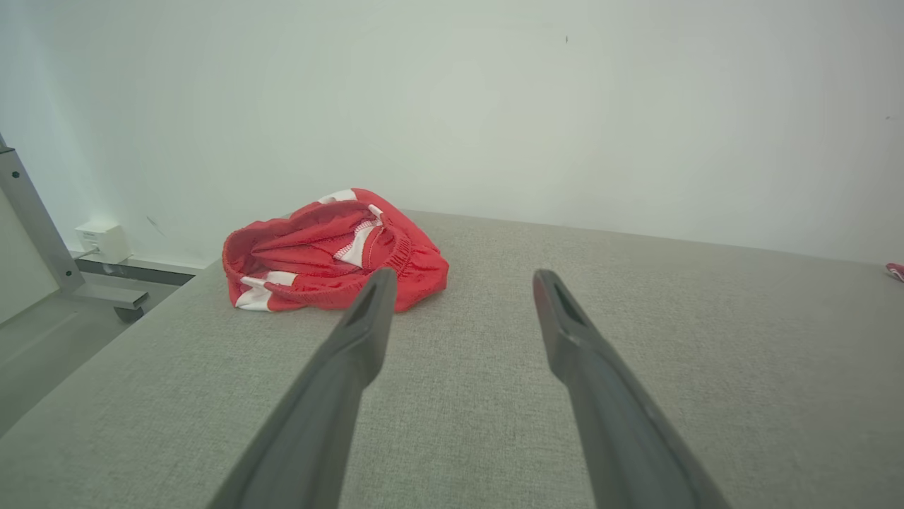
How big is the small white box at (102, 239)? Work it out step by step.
Real span: about 10.1 cm
Edges: (96, 222), (111, 263)
Span in pixels = sqrt((111 - 96)^2 + (263 - 222)^2) = 44 px
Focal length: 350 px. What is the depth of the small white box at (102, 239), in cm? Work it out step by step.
Distance = focal length * real span / span in pixels = 350 * 10.1 / 44 = 80.3 cm
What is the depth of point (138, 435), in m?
0.206
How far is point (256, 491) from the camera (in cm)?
5.0
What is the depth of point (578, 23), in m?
0.523
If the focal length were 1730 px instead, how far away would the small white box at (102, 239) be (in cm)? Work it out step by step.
Distance = focal length * real span / span in pixels = 1730 * 10.1 / 44 = 397.1 cm
